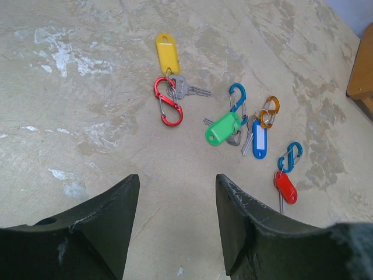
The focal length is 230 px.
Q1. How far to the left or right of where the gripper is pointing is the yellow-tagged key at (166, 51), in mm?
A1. Around 15 mm left.

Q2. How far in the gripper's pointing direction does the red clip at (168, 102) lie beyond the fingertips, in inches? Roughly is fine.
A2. It's 4 in.

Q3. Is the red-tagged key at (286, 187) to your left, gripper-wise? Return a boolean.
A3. False

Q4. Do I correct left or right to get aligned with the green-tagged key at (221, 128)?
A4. Should be right.

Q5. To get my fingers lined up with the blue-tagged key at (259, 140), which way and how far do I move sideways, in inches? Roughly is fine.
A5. Looks like 4 in right.

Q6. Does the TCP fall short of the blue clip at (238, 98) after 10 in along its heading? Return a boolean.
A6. False

